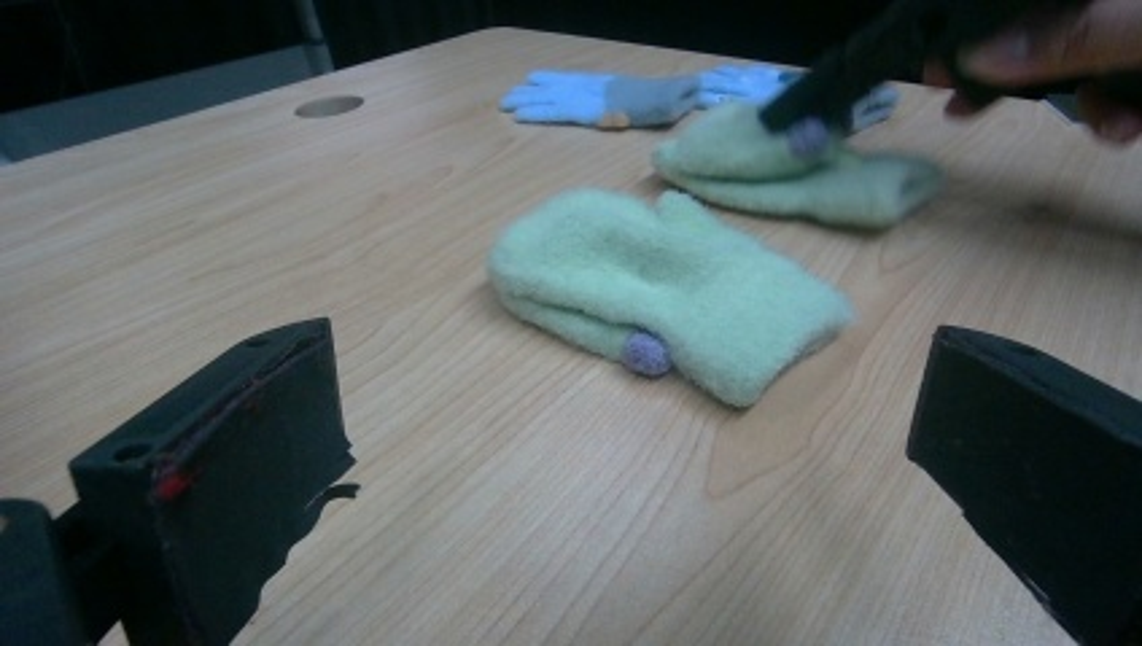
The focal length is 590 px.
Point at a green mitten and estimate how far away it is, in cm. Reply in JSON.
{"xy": [615, 273], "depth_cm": 19.9}
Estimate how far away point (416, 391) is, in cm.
18.5
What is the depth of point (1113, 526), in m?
0.06
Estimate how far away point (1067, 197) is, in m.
0.27
